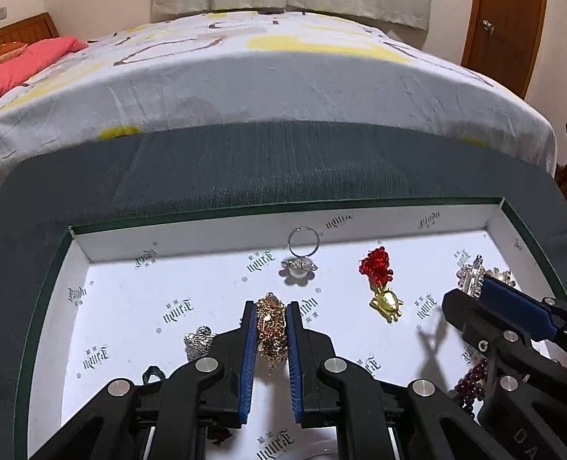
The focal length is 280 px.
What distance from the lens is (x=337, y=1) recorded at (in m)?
1.199

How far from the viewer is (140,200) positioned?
24.1 cm

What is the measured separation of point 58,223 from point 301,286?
22.2cm

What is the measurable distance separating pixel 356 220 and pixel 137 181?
219mm

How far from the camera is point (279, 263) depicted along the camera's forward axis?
0.577ft

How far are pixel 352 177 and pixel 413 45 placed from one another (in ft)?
6.046

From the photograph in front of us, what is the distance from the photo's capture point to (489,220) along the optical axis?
19.7 cm

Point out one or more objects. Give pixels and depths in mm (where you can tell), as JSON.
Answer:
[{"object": "white-lined tray", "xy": [198, 238], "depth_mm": 170}, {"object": "silver ring", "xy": [301, 252]}, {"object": "bed", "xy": [272, 77], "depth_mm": 341}]

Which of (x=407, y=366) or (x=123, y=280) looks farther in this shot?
(x=123, y=280)

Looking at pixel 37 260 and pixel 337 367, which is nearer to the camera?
pixel 337 367

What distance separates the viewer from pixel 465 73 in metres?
0.415

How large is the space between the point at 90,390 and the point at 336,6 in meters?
1.807

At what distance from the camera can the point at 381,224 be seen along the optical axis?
18.3 cm

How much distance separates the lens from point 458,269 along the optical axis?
0.176 m

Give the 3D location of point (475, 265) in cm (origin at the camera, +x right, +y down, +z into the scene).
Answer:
(14.3, 2.5, 17.7)

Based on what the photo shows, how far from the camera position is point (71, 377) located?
112 mm

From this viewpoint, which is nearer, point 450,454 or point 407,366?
point 450,454

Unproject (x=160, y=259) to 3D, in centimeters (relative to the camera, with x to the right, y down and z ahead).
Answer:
(-8.0, 1.9, 17.4)
